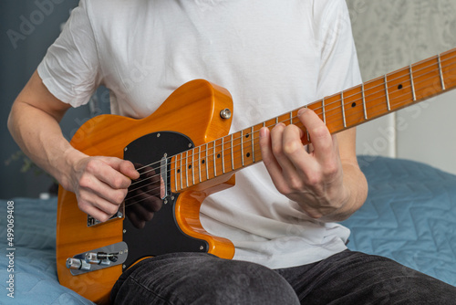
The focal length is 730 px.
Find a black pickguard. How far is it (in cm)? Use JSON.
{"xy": [165, 216], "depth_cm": 129.2}
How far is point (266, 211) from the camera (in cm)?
136.5
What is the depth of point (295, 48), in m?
1.409
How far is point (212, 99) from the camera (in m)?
1.294
